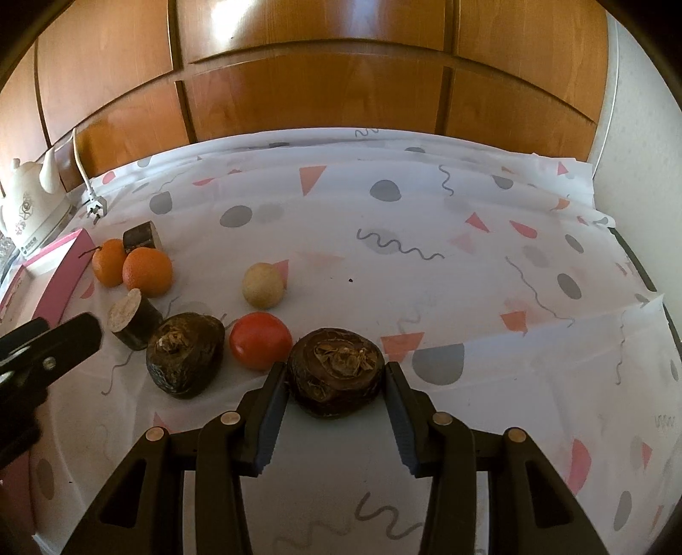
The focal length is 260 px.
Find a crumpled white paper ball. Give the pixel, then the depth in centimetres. no crumpled white paper ball in view
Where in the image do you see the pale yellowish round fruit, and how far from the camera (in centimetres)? 263,285, 14.6 cm
